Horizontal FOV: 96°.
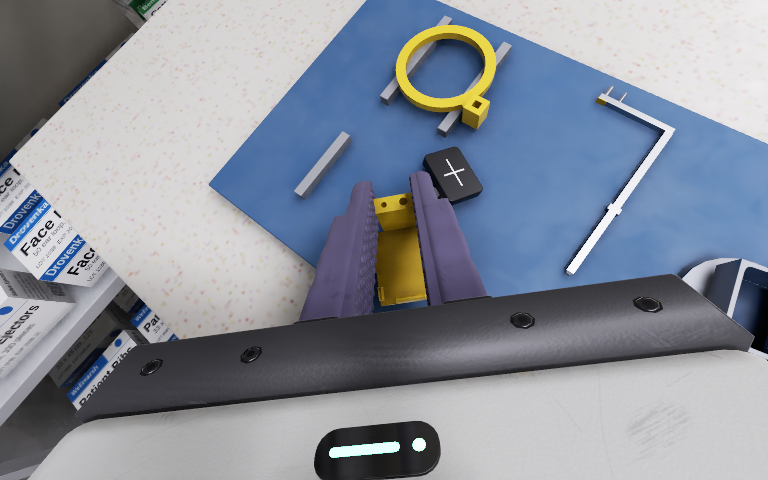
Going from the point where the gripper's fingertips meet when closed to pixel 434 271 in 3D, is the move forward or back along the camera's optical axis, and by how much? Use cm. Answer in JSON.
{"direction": "back", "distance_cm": 9.6}

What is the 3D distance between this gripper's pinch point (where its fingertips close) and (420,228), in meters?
0.073

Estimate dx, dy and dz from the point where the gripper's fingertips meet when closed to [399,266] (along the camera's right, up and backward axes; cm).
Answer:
(0.4, -4.3, -0.9)

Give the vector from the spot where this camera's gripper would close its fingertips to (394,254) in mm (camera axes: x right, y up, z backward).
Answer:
(1, -36, -12)

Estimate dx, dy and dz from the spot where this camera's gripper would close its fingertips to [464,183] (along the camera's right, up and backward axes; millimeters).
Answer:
(53, 15, -48)

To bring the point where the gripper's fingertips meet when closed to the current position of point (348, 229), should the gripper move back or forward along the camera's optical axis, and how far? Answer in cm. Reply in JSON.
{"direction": "back", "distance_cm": 6.0}

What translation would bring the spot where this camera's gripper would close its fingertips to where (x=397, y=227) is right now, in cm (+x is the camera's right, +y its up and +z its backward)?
(0.3, -1.9, -1.3)

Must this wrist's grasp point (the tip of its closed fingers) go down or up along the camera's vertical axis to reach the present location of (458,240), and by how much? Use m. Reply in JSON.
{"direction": "down", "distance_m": 0.027}

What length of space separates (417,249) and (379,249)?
0.079 feet

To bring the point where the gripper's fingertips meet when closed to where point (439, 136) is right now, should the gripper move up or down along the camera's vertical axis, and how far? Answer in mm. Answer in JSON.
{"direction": "up", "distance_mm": 57}

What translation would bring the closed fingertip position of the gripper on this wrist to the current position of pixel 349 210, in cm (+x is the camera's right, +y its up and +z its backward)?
(-2.2, -1.2, 4.0)

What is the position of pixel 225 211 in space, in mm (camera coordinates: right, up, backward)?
(-139, 25, -304)

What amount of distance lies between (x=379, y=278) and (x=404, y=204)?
0.161 feet

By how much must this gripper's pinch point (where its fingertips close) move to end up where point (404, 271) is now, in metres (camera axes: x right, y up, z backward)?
(0.007, -0.046, -0.008)

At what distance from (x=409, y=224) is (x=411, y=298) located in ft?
0.152

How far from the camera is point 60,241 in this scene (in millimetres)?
522

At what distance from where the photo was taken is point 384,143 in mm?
286

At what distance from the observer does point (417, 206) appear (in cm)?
15.7

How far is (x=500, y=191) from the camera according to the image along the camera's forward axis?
0.261m

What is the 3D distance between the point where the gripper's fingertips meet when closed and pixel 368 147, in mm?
97
